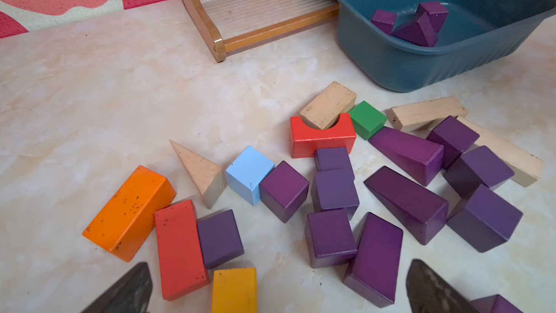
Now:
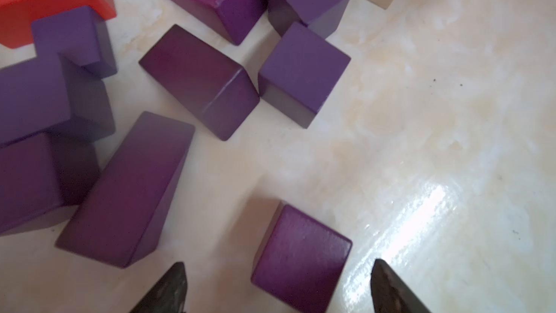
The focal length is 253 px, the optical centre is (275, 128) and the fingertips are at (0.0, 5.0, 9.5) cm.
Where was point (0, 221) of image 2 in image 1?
[321, 251]
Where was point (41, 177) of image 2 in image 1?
[346, 233]
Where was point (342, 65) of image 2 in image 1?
[518, 217]
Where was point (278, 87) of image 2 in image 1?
[478, 220]
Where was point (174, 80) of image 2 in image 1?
[398, 198]
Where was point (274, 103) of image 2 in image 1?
[456, 230]
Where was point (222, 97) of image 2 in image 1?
[435, 216]
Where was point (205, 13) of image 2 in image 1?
[410, 165]
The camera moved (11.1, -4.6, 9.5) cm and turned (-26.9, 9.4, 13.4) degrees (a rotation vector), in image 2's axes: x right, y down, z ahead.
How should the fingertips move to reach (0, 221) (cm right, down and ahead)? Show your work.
In image 1: (321, 251)
Lens distortion: small
With the camera's turn undone = (321, 251) rotated by (26.9, -9.4, -13.4) degrees = (287, 116)
Shift in x = 287 − 0 = 287 px
Pixels from centre = 287 − 275 = 12 px
Depth = (focal length × move right − pixels from centre × move ahead) / shift = (253 × 11.1 − 12 × 9.5) / 287 = (2808.3 − 114) / 287 = 2694.3 / 287 = 9.4 cm
Right of the camera ≈ -10.3 cm
Down from the camera ≈ 3.2 cm
From the fingertips = (right, down, depth) − fingertips = (-10.3, 3.2, 9.4) − (0.0, 5.0, 9.5) = (-10.3, -1.8, -0.1) cm
Between the fingers? no
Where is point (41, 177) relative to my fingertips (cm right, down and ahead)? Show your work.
In image 1: (346, 233)
Lens distortion: small
With the camera's turn undone = (346, 233) rotated by (26.9, -9.4, -13.4) degrees = (306, 96)
Shift in x = 306 − 41 = 265 px
Pixels from centre = 306 − 275 = 31 px
Depth = (focal length × move right − pixels from centre × move ahead) / shift = (253 × 11.1 − 31 × 9.5) / 265 = (2808.3 − 294.5) / 265 = 2513.8 / 265 = 9.5 cm
Right of the camera = (x − centre x) × depth / focal length = (41 − 275) × 9.5 / 253 = -8.8 cm
Down from the camera = (y − centre y) × depth / focal length = (177 − 128) × 9.5 / 253 = 1.8 cm
From the fingertips = (right, down, depth) − fingertips = (-8.8, 1.8, 9.5) − (0.0, 5.0, 9.5) = (-8.8, -3.2, 0.0) cm
Between the fingers? no
